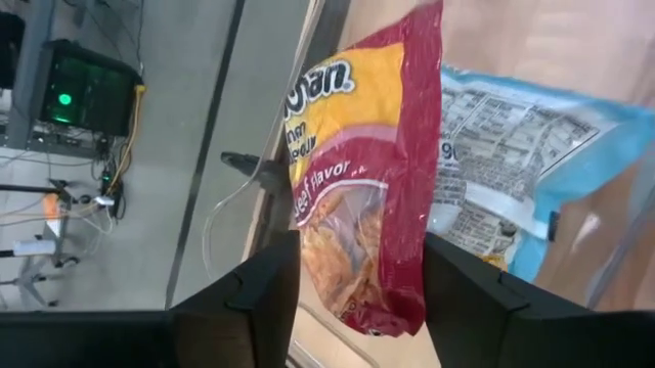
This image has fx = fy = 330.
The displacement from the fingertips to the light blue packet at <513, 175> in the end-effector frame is 74 mm right, 9 mm up and 48 mm forward.
